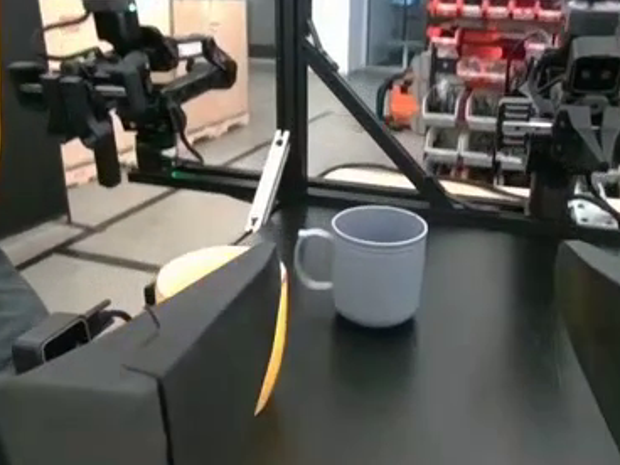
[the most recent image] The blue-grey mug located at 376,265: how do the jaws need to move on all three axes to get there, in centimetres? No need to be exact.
left: 0, down: 18 and forward: 31
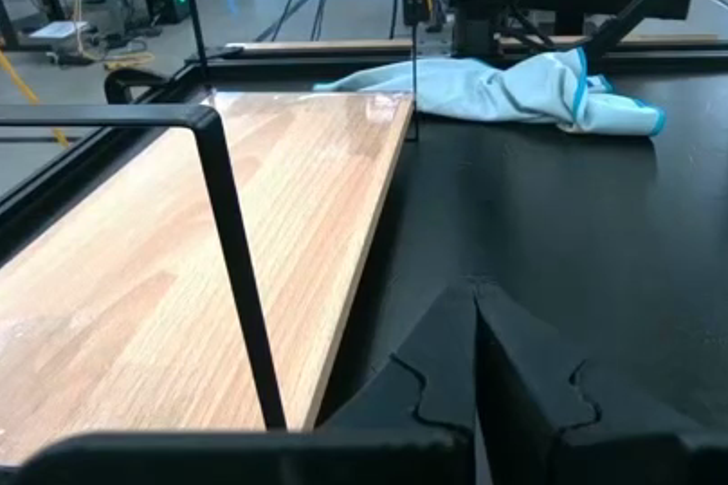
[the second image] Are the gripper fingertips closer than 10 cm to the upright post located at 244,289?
yes
